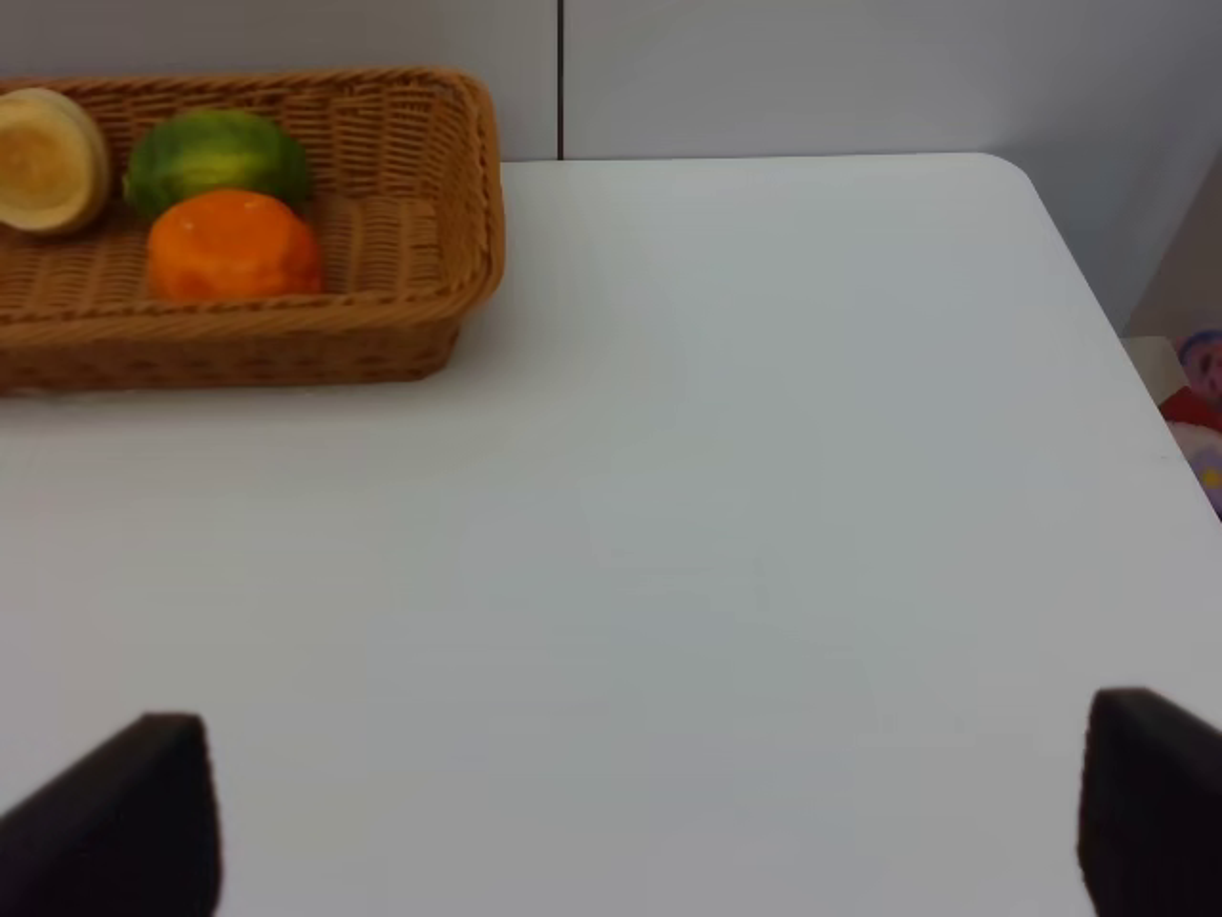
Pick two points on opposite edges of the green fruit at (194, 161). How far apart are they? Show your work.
Actual span ≈ 8.1 cm
Edge pixels: (128, 168), (303, 152)
Span in the image = √((303 - 128)² + (168 - 152)²) = 176 px
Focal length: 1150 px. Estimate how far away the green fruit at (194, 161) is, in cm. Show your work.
Distance from the camera = focal length × actual span / span in the image = 1150 × 8.1 / 176 = 52.9 cm
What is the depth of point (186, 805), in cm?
11.2
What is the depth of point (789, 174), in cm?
67.7
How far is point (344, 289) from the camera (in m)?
0.57
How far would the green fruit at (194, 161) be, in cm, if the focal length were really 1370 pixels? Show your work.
Distance from the camera = focal length × actual span / span in the image = 1370 × 8.1 / 176 = 63.1 cm
